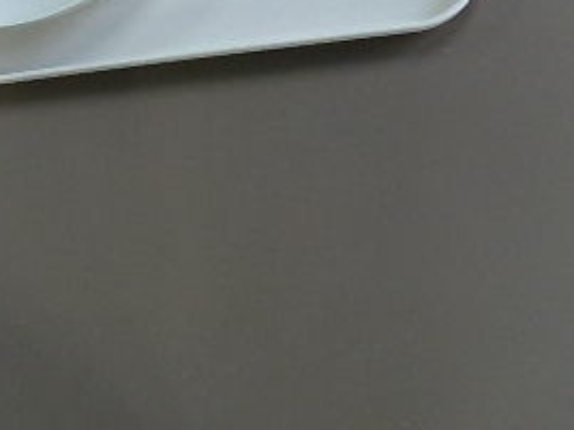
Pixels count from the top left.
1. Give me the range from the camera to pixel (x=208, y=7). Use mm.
Its depth is about 474 millimetres.
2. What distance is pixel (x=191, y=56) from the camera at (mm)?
About 466 millimetres.
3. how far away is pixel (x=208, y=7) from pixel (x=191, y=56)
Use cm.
I'd say 2.7 centimetres.
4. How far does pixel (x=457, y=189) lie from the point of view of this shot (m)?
Looks like 0.436 metres.
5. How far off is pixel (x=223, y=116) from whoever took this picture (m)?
0.467 metres or so.
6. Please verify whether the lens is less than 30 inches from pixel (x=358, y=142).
Yes.
